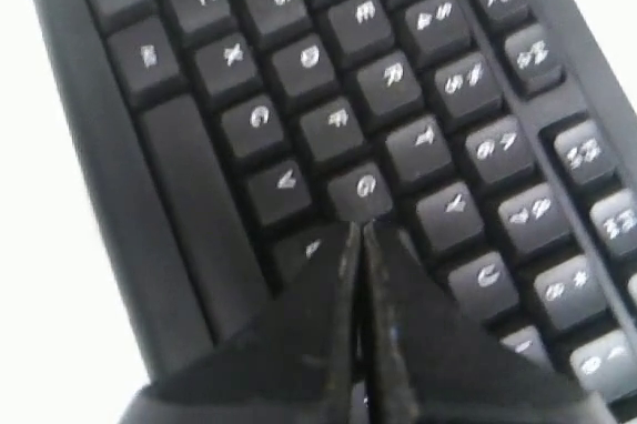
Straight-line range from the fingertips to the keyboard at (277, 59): 66 millimeters.
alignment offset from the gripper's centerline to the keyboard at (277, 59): Left 22 millimeters, then up 41 millimeters.
